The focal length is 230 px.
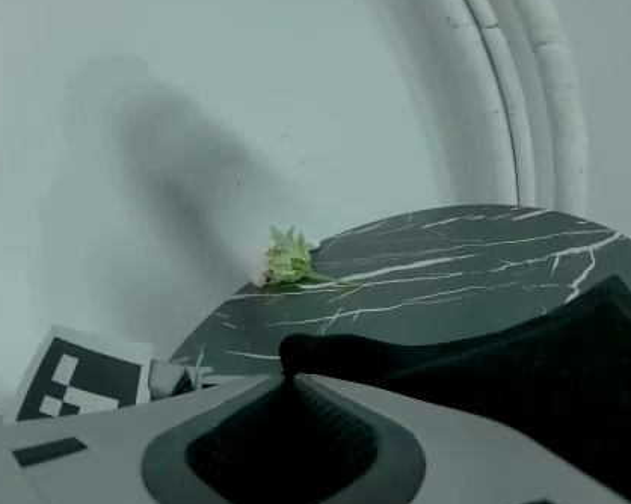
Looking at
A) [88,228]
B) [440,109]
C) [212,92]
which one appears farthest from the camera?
[440,109]

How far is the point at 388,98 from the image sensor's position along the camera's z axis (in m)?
0.669

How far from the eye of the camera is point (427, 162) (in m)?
0.772

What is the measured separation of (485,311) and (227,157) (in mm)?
555

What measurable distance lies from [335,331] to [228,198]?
38.9 cm

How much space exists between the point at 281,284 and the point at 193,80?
1.690ft

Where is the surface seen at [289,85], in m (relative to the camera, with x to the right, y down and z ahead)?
(-0.061, -0.438, 0.528)

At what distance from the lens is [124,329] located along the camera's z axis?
0.412 m

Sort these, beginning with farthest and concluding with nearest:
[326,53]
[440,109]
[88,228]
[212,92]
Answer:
[440,109] → [326,53] → [212,92] → [88,228]

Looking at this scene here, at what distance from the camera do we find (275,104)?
1.715ft

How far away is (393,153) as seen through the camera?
69.9cm

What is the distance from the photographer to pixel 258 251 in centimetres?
55.1

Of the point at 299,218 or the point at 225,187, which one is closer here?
the point at 225,187

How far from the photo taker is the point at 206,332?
42.1 centimetres

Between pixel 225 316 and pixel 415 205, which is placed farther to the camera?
pixel 415 205

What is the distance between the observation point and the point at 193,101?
43.1 cm

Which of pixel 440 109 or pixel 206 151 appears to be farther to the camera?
pixel 440 109

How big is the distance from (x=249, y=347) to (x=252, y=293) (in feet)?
0.604

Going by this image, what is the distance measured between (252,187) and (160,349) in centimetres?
45.9

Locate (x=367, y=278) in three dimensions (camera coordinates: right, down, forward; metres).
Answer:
(0.087, 0.044, 0.379)

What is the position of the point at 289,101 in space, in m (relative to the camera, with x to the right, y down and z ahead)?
(-0.062, -0.391, 0.537)

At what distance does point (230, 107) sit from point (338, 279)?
1.526 ft

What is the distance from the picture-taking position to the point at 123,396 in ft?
0.245
